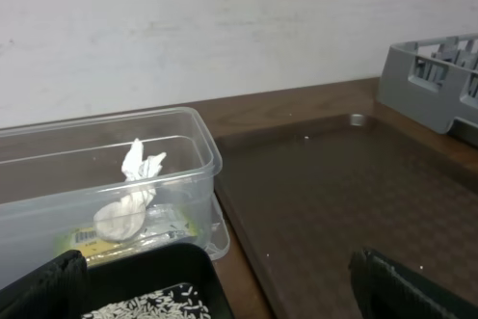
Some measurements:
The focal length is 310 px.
- What's the spacing between the jaw tips and the brown tray at 333,187? Use mm.
- roughly 312 mm
